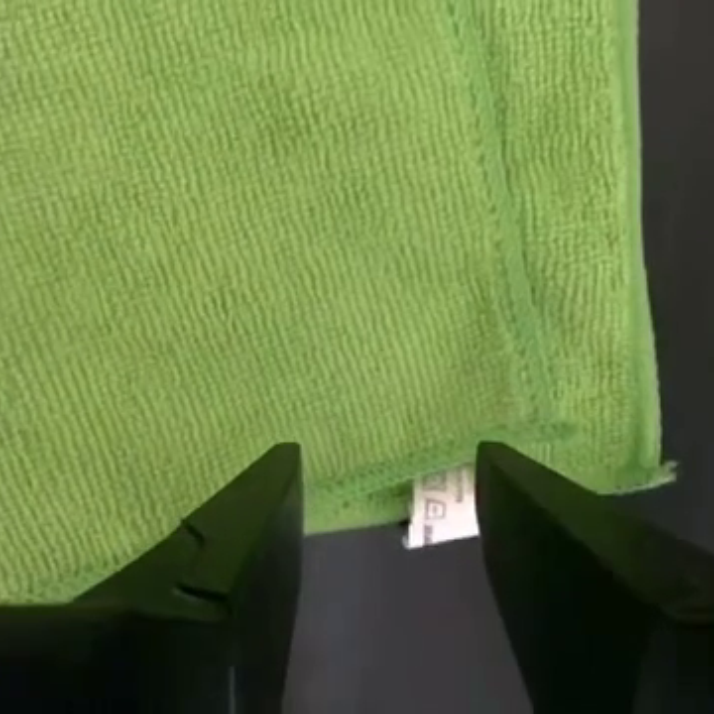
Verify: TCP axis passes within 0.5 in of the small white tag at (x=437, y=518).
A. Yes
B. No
B
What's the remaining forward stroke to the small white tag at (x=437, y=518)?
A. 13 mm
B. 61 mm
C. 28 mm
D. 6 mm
C
